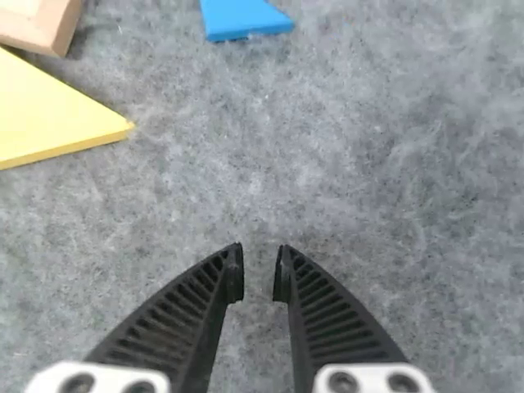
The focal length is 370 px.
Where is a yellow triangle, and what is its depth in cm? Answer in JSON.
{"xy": [45, 115], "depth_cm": 13.4}
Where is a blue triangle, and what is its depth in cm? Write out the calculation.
Position in the image: (241, 18)
Edges: (203, 20), (292, 20)
Apparent span = 292 - 203 = 89 px
True span ≈ 3.4 cm
Depth = focal length * true span / apparent span = 370 * 3.4 / 89 = 14.1 cm
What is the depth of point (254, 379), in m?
0.133
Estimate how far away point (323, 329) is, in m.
0.090
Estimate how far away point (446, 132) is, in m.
0.149
